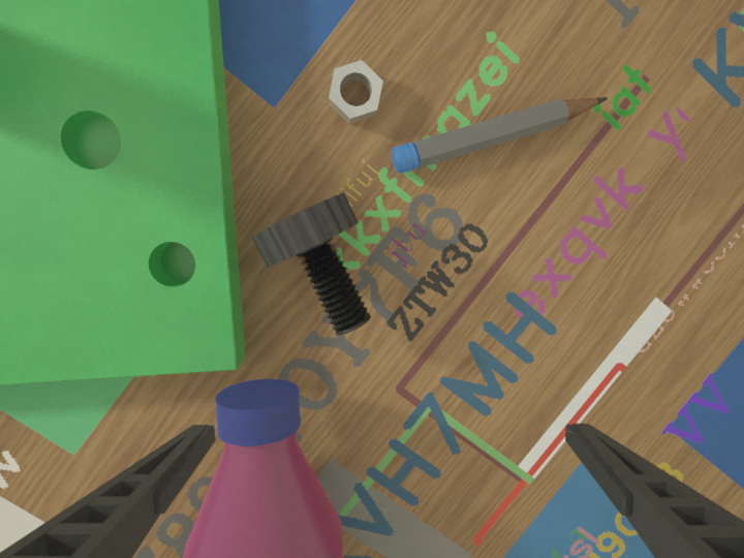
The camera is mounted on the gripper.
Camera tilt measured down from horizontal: 81°
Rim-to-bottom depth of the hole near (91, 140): 0.7 centimeters
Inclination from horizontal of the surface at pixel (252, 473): 24°
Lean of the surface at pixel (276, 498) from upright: 58°
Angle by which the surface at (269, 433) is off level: 21°
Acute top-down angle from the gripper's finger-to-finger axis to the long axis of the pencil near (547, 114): 16°
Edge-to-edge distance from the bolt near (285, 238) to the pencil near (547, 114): 2.6 centimeters
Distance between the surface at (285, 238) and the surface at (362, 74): 7.3 centimeters
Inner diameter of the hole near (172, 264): 1.7 centimeters
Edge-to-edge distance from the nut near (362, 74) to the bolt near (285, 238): 3.0 centimeters
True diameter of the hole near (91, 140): 2.0 centimeters
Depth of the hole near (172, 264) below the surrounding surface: 1.3 centimeters
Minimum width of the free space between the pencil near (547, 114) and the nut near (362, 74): 1.5 centimeters
